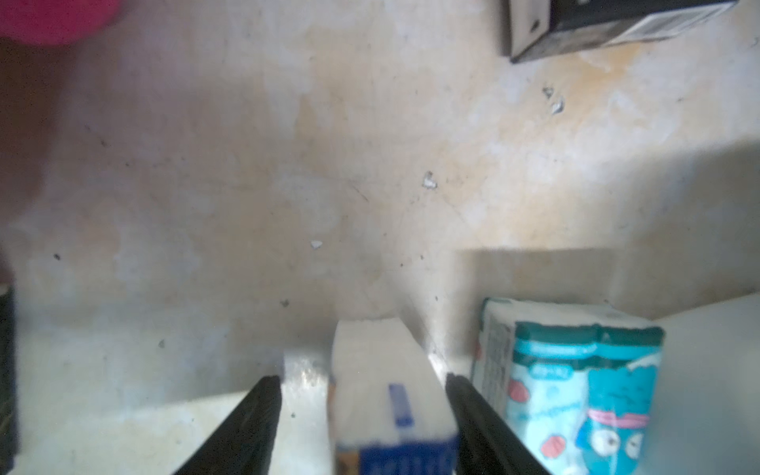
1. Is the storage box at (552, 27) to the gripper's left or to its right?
Hmm, right.
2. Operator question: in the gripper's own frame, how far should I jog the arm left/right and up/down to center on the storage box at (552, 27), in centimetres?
You'd move 5.0 centimetres right and 10.4 centimetres up.
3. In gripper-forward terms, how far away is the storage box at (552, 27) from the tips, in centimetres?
Around 2.7 centimetres forward.
